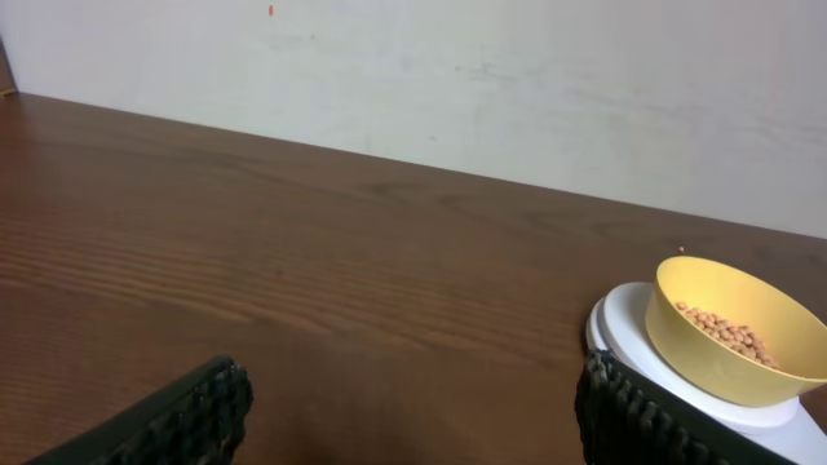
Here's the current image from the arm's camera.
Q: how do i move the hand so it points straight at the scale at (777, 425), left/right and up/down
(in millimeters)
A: right: 239 / down: 164
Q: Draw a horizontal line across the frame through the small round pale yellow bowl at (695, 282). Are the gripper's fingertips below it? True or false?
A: true
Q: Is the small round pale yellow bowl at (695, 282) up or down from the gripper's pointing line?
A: down
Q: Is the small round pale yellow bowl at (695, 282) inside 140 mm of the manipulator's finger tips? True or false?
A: false
